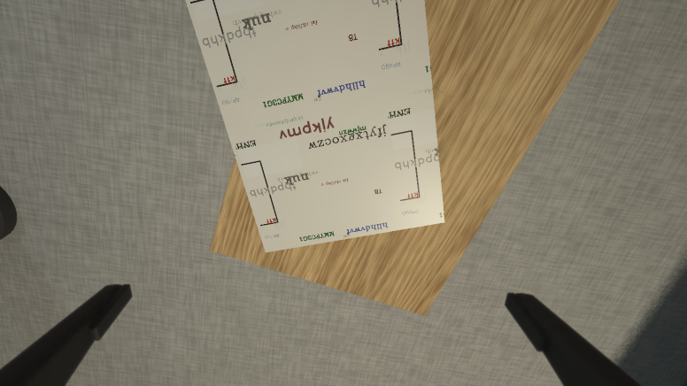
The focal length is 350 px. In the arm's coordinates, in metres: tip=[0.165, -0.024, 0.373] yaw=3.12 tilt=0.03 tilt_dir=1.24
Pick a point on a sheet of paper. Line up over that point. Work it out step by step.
Sheet of paper: at (323, 93)
Where the gripper would land: (322, 100)
Offset right in the image ~ 0.001 m
Offset up in the image ~ 0.007 m
Image right, in the arm's axes = (cos(yaw), sin(yaw)) = (cos(3.12), sin(3.12)) = (-1.000, 0.022)
Image up, in the arm's axes = (-sin(yaw), cos(yaw)) = (-0.022, -1.000)
Move = offset right * image right + offset up * image up = 0.001 * (-1.000, 0.022) + 0.007 * (-0.022, -1.000) = (-0.001, -0.007) m
Goal = tip + move = (0.165, -0.024) + (-0.001, -0.007) = (0.164, -0.031) m
Length of the move = sqrt((-0.001)**2 + (-0.007)**2) = 0.007 m
Lined up before moving (within 0.02 m)? 0.007 < 0.02, so yes
